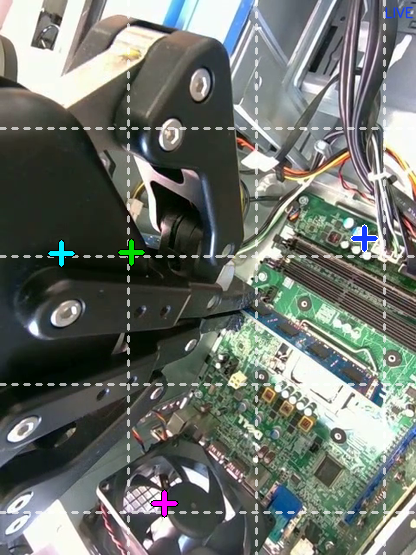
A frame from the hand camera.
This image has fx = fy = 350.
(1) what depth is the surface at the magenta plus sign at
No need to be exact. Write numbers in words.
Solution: Twenty-two centimetres
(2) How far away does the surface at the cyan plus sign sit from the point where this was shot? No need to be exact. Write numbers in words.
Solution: Six centimetres
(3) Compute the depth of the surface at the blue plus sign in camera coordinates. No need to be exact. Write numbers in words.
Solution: Twenty-five centimetres
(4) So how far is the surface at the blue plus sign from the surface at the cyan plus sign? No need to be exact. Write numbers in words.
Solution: Twenty-four centimetres
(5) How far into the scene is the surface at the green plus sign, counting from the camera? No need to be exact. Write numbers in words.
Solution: Eight centimetres
